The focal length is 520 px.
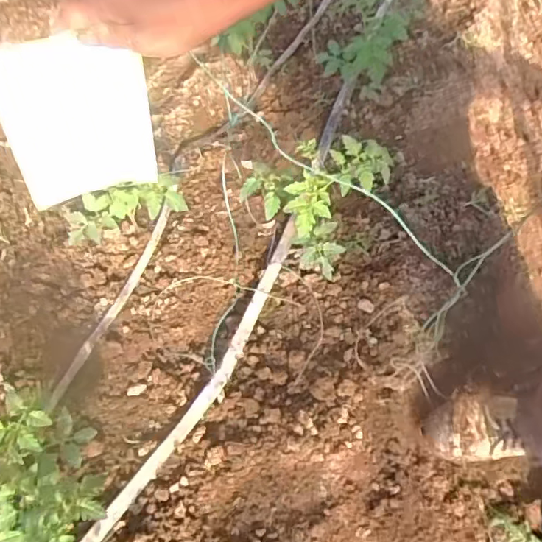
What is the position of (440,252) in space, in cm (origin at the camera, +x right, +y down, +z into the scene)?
(34.1, -3.7, 105.6)

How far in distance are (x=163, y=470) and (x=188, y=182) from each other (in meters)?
0.617

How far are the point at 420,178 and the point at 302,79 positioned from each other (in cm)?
49.0

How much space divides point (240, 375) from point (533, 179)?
0.889m

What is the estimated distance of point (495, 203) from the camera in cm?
119.1

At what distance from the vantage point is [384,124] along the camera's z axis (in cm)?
124.3

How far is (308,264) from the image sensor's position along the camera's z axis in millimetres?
992

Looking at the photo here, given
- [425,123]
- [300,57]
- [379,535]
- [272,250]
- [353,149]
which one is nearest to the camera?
[379,535]

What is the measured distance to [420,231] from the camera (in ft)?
3.470

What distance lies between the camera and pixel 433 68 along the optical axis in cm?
136.5

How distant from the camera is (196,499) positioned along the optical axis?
80.7cm

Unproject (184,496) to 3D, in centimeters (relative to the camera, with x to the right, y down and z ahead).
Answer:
(-13.3, 34.7, 80.7)

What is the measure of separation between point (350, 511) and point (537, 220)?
0.820 meters

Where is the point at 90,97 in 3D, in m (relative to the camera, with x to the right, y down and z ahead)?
(-0.147, -0.141, 0.415)

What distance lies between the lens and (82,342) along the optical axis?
97.7cm

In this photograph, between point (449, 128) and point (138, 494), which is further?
point (449, 128)

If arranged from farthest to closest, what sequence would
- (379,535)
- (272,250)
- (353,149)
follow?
(272,250), (353,149), (379,535)

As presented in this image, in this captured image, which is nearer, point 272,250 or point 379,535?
point 379,535

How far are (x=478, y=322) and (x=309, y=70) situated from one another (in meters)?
0.810

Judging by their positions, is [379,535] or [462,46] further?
[462,46]

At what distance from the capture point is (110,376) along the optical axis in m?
0.934

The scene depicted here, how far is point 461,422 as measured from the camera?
0.817 m

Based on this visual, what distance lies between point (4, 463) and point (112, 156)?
474mm
